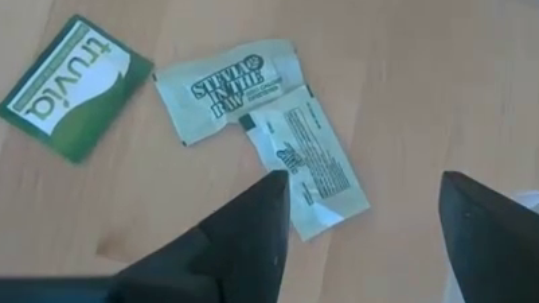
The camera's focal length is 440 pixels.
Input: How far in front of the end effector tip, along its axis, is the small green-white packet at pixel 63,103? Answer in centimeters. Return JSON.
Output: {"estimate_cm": 7.6}
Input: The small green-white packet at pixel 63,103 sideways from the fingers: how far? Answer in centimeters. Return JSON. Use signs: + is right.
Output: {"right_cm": -11.8}
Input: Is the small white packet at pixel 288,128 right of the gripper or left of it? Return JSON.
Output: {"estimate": "left"}
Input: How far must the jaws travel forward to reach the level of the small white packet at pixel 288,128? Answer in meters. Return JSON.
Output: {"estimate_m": 0.086}
